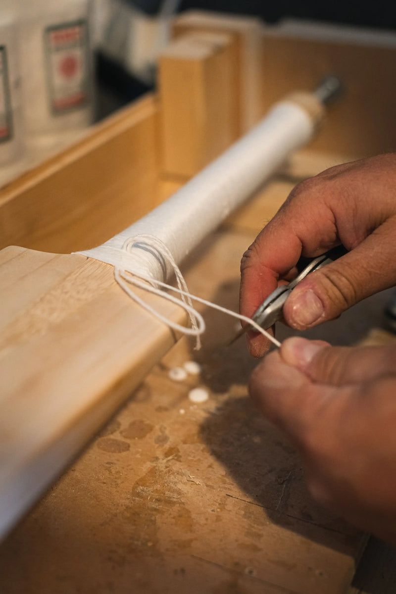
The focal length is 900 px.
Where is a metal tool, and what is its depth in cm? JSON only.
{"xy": [284, 290], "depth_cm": 56.3}
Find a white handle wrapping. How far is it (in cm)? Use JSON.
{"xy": [213, 191], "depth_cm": 67.8}
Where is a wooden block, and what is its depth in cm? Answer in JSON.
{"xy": [197, 101], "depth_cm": 82.1}
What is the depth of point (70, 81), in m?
0.821
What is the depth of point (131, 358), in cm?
52.3
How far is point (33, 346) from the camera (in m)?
0.520
